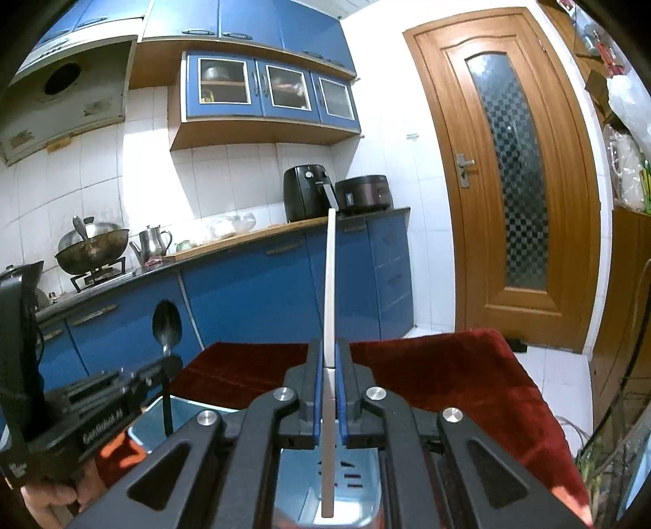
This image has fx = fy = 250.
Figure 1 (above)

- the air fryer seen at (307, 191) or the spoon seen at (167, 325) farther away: The air fryer
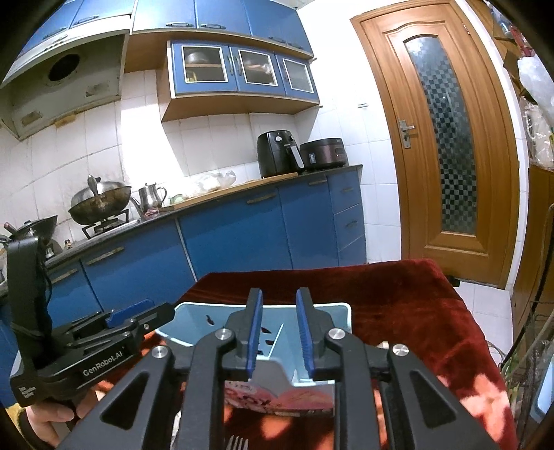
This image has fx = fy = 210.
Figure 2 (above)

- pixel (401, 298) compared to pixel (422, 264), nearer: Pixel (401, 298)
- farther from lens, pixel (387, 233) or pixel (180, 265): Pixel (387, 233)
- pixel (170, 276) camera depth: 678 mm
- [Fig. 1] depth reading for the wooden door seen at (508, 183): 919 mm
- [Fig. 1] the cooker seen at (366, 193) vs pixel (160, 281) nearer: Pixel (160, 281)
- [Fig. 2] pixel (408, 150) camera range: 1056 mm
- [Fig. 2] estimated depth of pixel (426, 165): 1006 mm
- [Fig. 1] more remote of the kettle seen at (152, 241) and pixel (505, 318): Pixel (505, 318)
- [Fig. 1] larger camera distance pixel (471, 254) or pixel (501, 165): Pixel (471, 254)
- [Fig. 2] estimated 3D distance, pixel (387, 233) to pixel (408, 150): 615 mm
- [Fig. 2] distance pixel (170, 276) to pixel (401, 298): 695 mm
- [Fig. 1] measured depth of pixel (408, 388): 287 mm
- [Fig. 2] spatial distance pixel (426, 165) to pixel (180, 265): 1405 mm
